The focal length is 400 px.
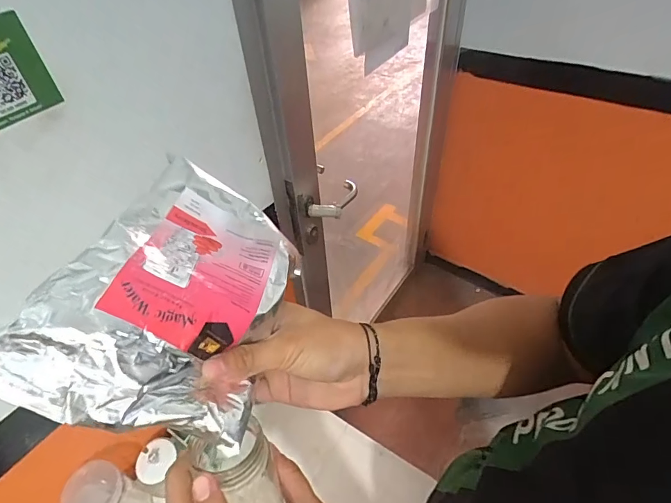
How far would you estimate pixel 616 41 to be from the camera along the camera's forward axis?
1086 millimetres

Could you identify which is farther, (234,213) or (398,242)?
(398,242)

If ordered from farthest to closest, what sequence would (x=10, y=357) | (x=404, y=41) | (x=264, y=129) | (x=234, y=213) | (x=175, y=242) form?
1. (x=404, y=41)
2. (x=264, y=129)
3. (x=234, y=213)
4. (x=175, y=242)
5. (x=10, y=357)

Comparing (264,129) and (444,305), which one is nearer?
(264,129)

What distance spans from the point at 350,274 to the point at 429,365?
1.763 metres

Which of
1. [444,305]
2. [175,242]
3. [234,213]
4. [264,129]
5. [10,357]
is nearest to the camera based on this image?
[10,357]

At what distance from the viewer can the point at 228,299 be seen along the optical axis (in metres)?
0.319

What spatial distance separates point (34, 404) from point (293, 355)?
17.1 centimetres

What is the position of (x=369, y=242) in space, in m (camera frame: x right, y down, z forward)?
(0.172, -0.052, 2.120)

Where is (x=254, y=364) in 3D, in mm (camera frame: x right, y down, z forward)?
(-63, 86, 313)

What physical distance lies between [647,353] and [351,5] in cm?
77.3

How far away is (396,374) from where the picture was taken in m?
0.355

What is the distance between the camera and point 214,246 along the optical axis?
35.5cm

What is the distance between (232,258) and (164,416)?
135 mm

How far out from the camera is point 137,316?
0.272 metres

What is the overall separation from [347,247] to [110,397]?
1862mm

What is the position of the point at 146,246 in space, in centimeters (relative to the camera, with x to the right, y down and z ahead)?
(-15.1, -0.4, 31.1)

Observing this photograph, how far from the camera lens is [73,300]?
0.262 m

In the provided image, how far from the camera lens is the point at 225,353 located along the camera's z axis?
0.310m

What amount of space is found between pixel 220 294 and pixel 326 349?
0.309 ft

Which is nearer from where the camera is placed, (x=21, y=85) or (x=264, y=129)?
(x=21, y=85)

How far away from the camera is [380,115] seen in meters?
2.772

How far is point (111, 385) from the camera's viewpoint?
0.260 metres
